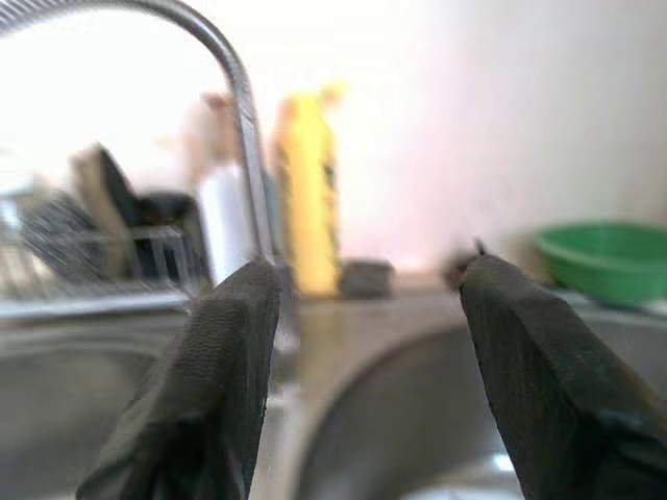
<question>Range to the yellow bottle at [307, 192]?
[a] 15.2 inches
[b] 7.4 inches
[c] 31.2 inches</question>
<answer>a</answer>
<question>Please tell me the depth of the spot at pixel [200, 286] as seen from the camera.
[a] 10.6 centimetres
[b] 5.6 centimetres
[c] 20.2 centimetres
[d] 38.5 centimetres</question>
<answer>d</answer>
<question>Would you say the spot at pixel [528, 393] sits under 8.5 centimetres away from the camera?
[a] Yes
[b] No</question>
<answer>a</answer>
